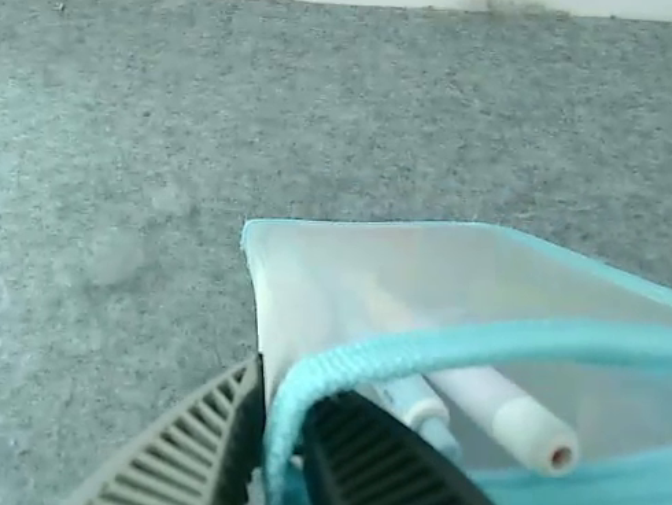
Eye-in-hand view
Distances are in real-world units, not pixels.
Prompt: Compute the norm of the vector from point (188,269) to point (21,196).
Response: approx. 9.4 cm

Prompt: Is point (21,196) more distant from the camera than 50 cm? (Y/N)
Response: N

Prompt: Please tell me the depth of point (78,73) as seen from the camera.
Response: approx. 34.6 cm

